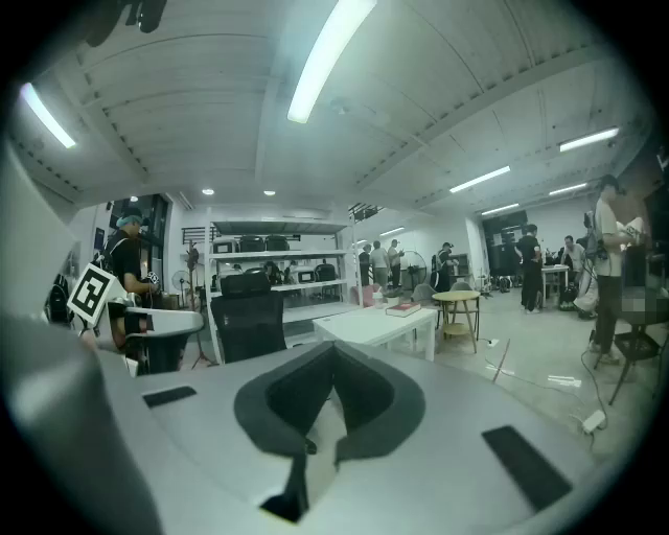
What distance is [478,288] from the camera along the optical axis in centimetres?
357.0

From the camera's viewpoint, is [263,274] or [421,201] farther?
[421,201]

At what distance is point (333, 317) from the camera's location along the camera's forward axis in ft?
4.17

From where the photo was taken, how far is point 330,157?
7.069 feet

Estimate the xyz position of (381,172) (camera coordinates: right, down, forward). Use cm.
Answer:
(80.5, -156.0, 239.6)

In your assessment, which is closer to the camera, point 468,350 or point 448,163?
point 468,350

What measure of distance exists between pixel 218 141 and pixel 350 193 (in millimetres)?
2411

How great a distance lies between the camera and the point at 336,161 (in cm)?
225.7

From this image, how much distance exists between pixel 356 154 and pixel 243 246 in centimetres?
209.3

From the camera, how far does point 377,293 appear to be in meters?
1.38

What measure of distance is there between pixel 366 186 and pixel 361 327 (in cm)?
264.3

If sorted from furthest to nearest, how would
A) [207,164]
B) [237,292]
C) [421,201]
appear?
[421,201], [207,164], [237,292]

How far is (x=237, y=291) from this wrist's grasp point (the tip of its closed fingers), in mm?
1129

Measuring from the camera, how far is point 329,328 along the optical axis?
3.282 feet

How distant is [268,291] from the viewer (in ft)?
3.71

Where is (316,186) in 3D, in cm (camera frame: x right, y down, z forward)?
(-31.8, -143.9, 271.3)

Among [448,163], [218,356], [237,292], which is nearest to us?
[237,292]

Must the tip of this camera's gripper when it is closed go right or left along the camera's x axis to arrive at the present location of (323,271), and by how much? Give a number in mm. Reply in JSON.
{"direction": "left", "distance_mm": 133}

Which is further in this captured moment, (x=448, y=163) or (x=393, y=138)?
(x=448, y=163)

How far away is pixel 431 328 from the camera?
104.9 cm

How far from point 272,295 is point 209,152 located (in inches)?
84.84

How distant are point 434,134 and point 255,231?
2.79 m

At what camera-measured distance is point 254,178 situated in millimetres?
2204

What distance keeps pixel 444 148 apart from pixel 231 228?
11.122ft

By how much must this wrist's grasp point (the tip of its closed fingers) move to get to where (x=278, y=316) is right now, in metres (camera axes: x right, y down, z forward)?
(-0.404, 0.332, 1.008)

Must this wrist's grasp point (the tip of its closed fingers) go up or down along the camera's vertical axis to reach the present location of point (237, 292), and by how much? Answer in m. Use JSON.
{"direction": "down", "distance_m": 0.140}

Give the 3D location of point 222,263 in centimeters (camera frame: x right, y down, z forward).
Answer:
(-162.1, -1.3, 202.0)
